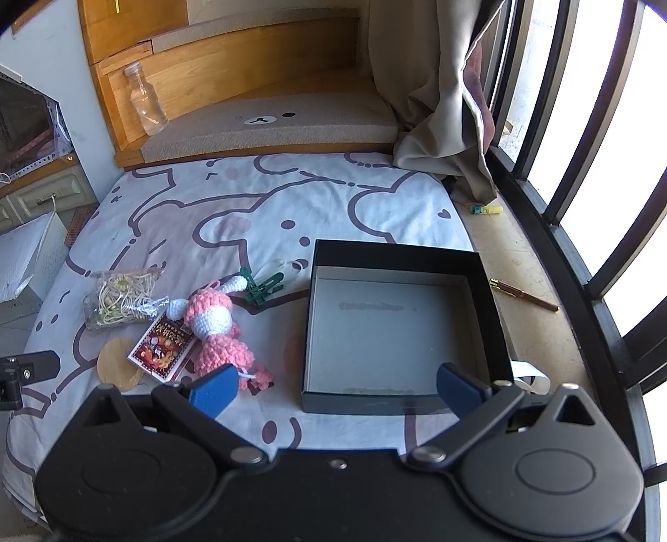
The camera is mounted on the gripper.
Which one is closer to the lens, the surface at [175, 244] or the surface at [350, 242], in this image?
Answer:
the surface at [350, 242]
Is the surface at [348, 365] nearer the camera than the surface at [490, 412] is? Reply YES or NO.
Answer:
NO
Report the depth value at the surface at [219, 260].
Answer:
about 40.1 cm
Estimate the distance between the camera and the surface at [258, 533].
Answer:
about 3.6 cm
How far is the surface at [175, 244] away from the surface at [487, 214]?
Answer:
about 58.6 cm
Range to the surface at [487, 214]?
Answer:
about 58.1 cm
